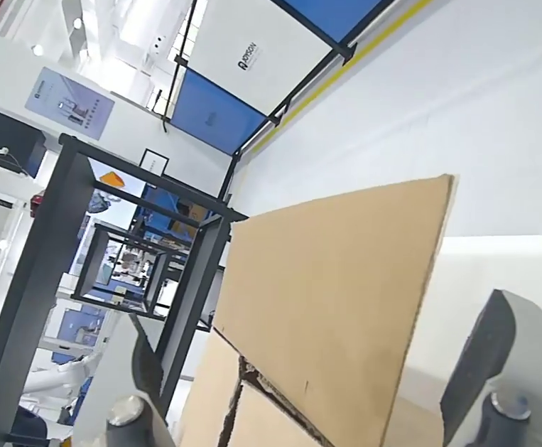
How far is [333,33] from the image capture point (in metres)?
2.66

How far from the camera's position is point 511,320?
0.07 m

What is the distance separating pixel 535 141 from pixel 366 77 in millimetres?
1558

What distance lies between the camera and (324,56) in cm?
289.6

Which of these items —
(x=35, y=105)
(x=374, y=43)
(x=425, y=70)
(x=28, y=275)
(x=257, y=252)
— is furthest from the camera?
(x=35, y=105)

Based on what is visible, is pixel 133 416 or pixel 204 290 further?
pixel 204 290

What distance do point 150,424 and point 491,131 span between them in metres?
1.45

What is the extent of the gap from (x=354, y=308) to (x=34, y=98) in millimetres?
4497

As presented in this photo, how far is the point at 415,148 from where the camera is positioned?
5.169 ft

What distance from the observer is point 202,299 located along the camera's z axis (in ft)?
2.62

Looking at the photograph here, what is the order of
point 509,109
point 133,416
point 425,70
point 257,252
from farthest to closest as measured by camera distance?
1. point 425,70
2. point 509,109
3. point 257,252
4. point 133,416

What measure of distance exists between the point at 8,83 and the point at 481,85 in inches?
164.81

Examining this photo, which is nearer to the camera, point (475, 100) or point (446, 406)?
point (446, 406)

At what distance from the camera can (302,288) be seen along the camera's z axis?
0.640 ft

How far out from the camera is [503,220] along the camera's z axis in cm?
100.1

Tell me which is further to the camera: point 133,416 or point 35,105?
point 35,105

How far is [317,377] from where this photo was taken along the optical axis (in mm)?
156

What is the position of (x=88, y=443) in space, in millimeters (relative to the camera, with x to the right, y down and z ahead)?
(-42, 50, 76)

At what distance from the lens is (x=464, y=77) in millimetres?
1460

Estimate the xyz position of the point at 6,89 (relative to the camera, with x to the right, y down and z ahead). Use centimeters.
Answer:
(-253.5, -126.1, 373.4)

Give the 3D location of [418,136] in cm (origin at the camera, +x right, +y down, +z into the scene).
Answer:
(68.3, -40.2, 159.4)

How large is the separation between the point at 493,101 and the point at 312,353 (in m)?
1.45
